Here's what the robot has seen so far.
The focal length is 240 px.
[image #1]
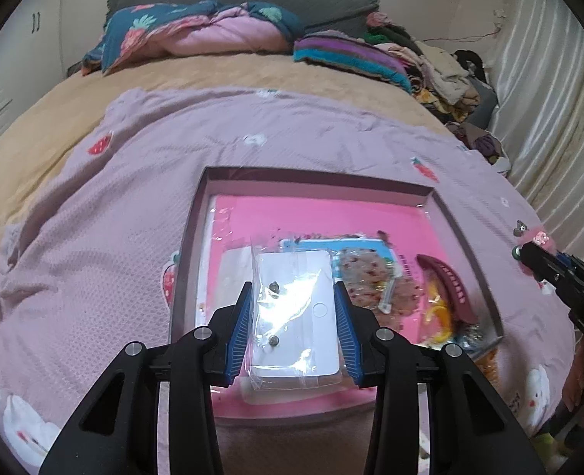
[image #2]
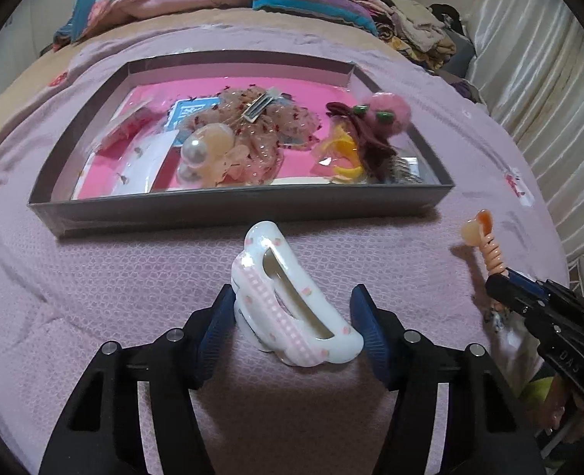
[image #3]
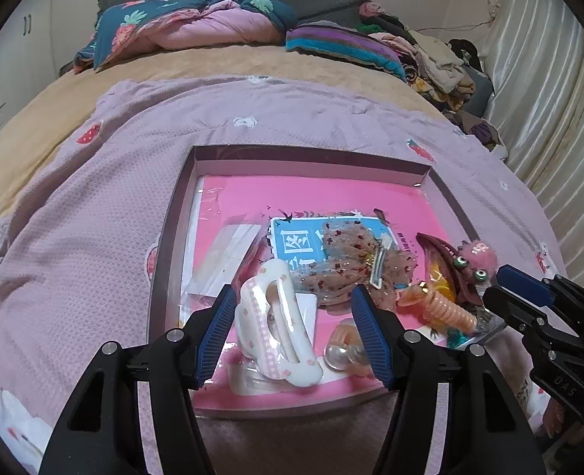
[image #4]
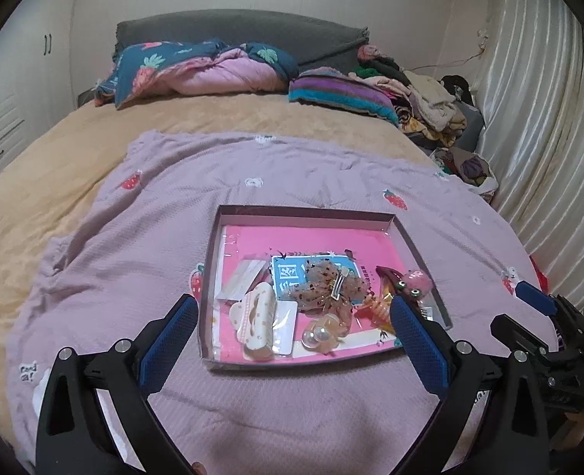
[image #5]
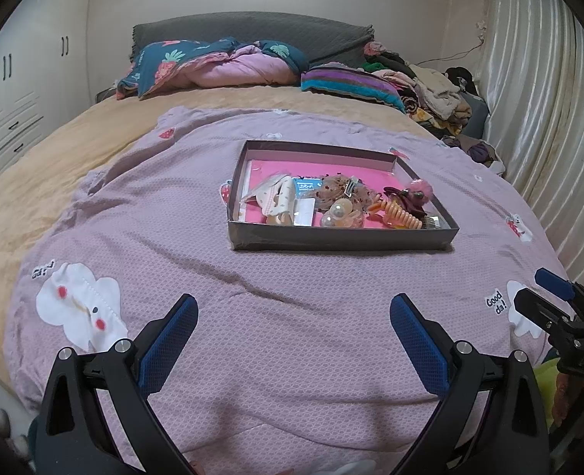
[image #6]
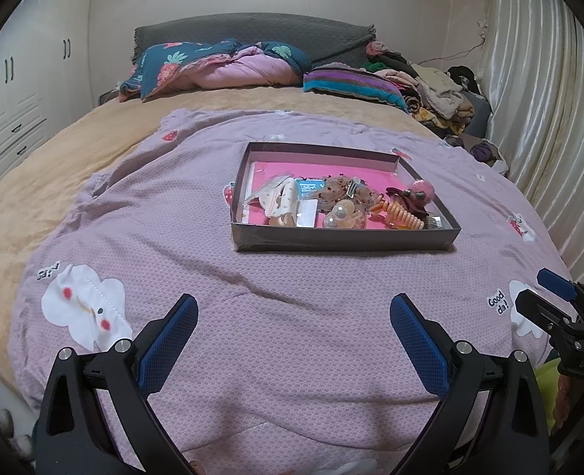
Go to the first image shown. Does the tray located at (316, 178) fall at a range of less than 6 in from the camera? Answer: Nope
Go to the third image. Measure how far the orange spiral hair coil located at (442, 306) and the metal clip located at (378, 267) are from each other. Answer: 2.7 in
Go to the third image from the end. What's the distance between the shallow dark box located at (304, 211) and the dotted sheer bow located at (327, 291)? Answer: 5.8 in
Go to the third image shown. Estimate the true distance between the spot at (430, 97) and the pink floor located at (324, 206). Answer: 66.0 in
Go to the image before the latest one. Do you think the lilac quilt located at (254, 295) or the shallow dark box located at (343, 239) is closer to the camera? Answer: The lilac quilt
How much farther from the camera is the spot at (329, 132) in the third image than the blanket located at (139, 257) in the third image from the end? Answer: 2.1 in
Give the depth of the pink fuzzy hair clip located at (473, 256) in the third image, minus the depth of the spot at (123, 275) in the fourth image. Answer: -3.8 in
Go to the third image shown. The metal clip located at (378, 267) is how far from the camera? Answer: 6.6 in
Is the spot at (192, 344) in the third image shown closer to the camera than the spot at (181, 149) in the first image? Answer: Yep
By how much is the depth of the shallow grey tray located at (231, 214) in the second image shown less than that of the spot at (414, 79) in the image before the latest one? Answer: 50.7 in
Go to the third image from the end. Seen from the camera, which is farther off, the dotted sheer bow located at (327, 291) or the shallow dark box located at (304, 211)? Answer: The shallow dark box
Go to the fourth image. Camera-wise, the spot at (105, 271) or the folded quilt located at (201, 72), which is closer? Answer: The spot at (105, 271)
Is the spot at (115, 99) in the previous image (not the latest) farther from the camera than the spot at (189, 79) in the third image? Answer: Yep
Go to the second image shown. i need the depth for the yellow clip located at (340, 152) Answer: 7.0 in
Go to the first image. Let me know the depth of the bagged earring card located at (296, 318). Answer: 4.2 in
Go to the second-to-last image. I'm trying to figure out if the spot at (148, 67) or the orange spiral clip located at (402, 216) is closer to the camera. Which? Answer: The orange spiral clip located at (402, 216)
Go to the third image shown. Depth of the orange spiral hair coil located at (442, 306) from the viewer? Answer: 6.3 in
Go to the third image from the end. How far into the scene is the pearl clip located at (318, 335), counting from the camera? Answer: 8.8 in
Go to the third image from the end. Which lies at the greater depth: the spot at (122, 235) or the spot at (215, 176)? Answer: The spot at (215, 176)
